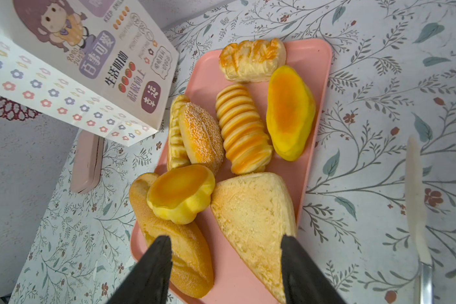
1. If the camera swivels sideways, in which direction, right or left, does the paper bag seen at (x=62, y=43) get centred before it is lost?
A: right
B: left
B
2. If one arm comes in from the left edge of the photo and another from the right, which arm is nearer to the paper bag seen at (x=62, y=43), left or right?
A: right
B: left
B
